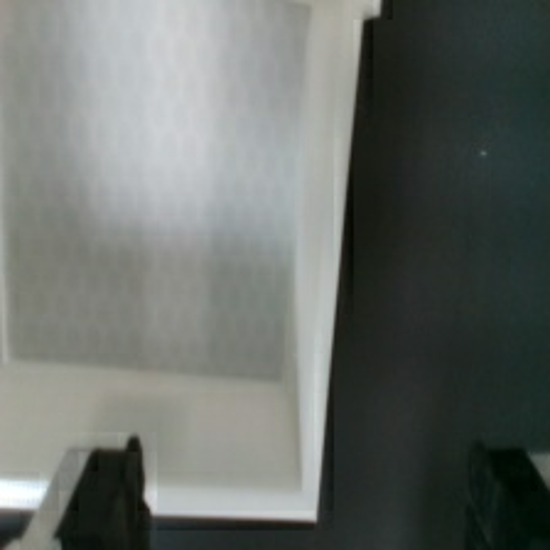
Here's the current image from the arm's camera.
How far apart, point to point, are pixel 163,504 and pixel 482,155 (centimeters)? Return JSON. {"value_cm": 13.1}
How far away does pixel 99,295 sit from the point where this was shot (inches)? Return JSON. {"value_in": 5.3}
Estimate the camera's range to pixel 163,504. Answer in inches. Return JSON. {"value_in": 4.6}
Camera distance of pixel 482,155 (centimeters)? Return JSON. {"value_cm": 14.5}
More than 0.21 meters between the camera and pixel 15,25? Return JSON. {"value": false}
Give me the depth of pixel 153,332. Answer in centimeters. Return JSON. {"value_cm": 13.9}
